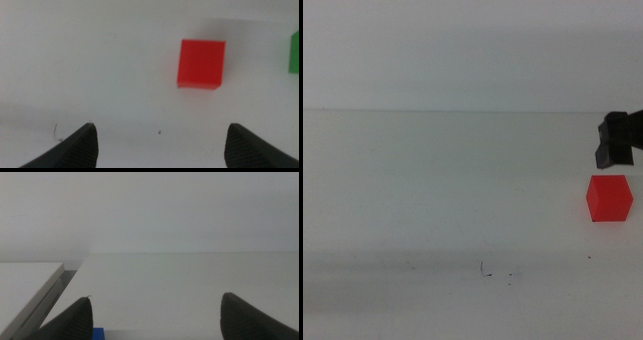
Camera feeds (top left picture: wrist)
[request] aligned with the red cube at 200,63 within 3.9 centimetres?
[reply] Nope.
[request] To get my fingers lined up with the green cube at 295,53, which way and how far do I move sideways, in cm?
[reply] Right: 17.5 centimetres.
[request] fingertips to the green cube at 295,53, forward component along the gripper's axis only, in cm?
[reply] 16.3 centimetres.
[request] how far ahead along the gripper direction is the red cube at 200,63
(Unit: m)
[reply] 0.137 metres.
